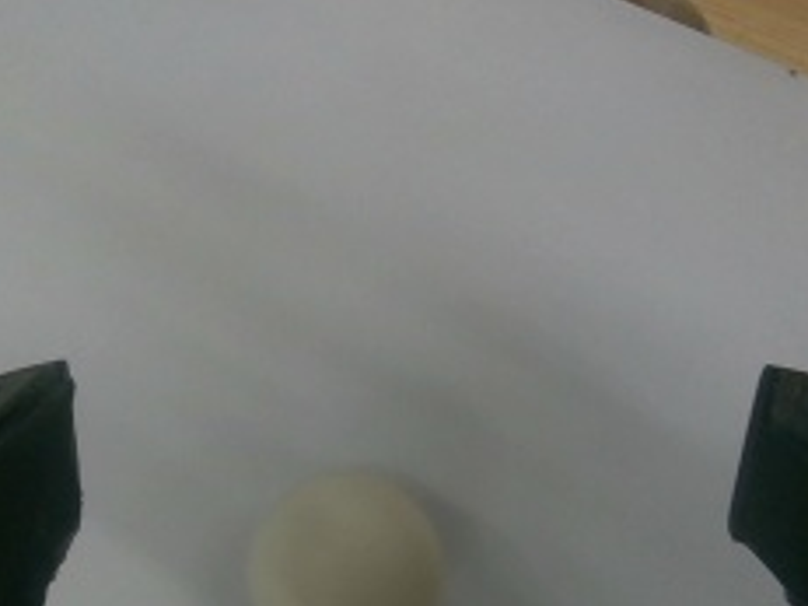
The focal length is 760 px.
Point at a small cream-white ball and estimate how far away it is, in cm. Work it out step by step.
Position in the image: (344, 569)
Opposite edges: (246, 574), (445, 574)
Size in pixels = 445 - 246 = 199 px
Actual size ≈ 4.5 cm
Distance = focal length * actual size / size in pixels = 760 * 4.5 / 199 = 17.2 cm
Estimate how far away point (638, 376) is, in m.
0.19
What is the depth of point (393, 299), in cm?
20.2
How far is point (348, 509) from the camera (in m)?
0.18
